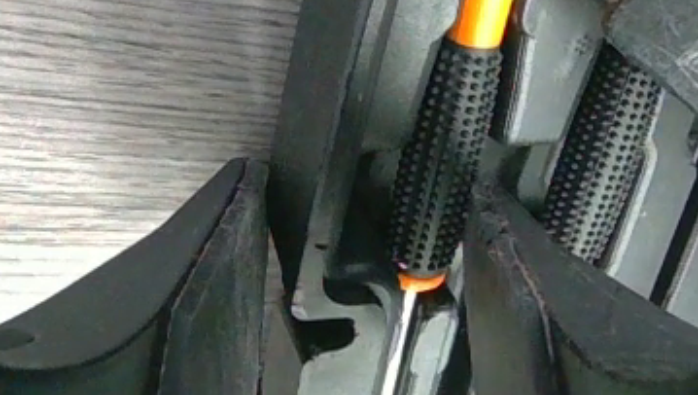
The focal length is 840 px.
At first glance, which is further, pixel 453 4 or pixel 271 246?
pixel 271 246

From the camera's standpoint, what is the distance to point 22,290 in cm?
14.9

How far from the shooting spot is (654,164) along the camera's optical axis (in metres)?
0.158

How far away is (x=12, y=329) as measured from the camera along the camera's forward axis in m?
0.080

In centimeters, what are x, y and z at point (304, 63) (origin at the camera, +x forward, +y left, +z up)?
(12.3, 0.7, 2.0)

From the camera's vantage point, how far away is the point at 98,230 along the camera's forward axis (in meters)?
0.148

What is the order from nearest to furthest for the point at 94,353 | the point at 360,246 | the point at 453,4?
the point at 94,353 → the point at 453,4 → the point at 360,246

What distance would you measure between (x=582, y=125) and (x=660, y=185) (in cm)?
3.2

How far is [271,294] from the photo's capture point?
0.147 metres

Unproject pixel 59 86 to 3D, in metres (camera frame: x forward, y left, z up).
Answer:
(0.131, 0.045, 0.017)

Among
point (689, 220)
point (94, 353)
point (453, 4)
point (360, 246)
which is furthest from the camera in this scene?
point (689, 220)

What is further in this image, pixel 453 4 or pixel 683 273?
pixel 683 273

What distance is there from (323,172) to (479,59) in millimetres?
28

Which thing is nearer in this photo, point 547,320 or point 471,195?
point 547,320

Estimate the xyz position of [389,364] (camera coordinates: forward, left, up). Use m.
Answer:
(0.154, -0.007, -0.029)

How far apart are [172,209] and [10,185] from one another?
0.027 m

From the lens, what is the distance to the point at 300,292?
13.7cm

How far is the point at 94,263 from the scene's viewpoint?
5.95 inches

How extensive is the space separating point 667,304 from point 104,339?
135 mm

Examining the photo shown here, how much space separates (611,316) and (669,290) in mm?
103

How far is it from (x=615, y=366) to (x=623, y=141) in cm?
8.4

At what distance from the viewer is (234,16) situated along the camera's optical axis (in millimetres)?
135

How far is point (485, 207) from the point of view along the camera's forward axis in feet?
0.399
